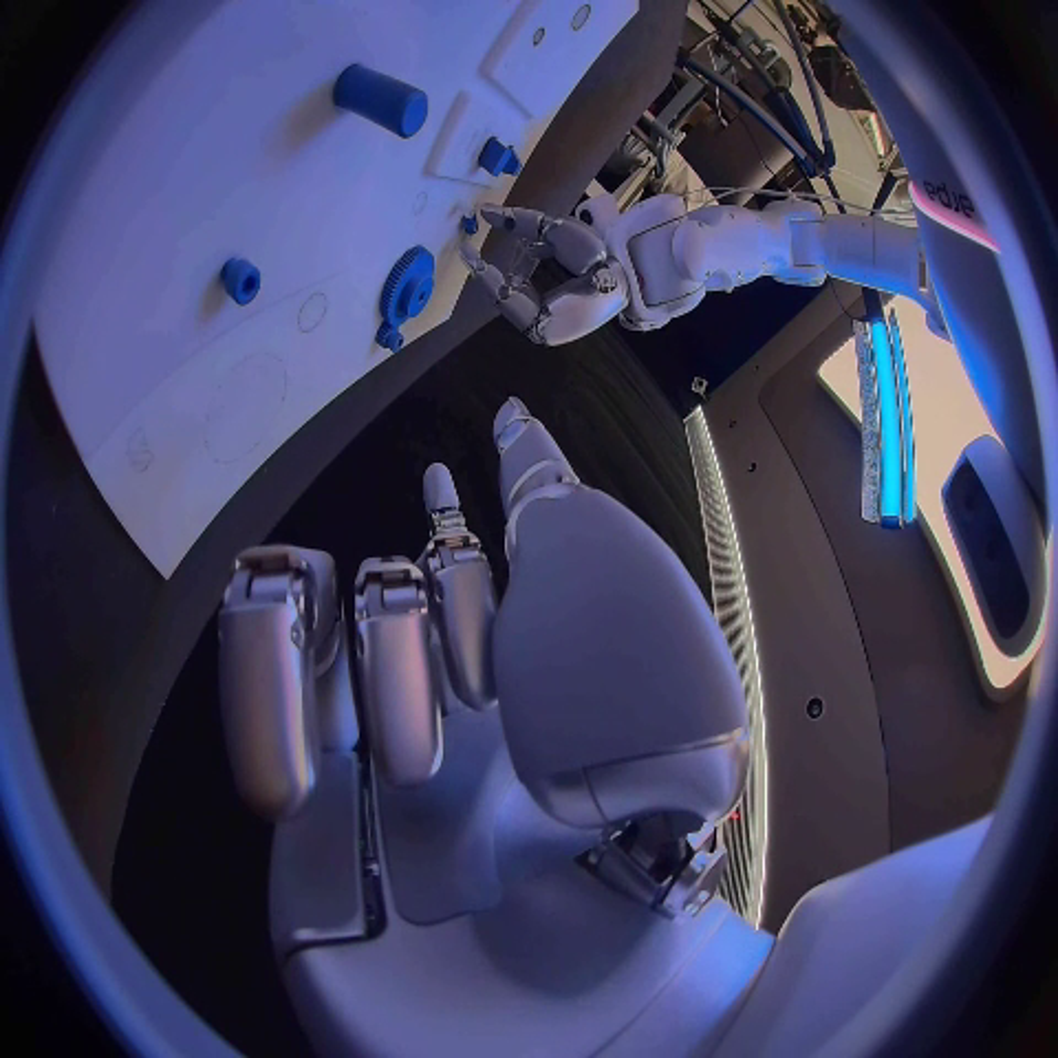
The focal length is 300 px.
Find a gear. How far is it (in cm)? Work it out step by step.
Pixel: (404, 289)
Opposite edges: (379, 345), (427, 251)
Span in the image = sqrt((427 - 379)^2 + (345 - 251)^2) = 106 px
True span ≈ 8.0 cm
Depth = focal length * true span / span in the image = 300 * 8.0 / 106 = 22.6 cm
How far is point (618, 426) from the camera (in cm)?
152.5
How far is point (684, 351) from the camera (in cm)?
233.2
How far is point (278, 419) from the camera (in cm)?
17.0
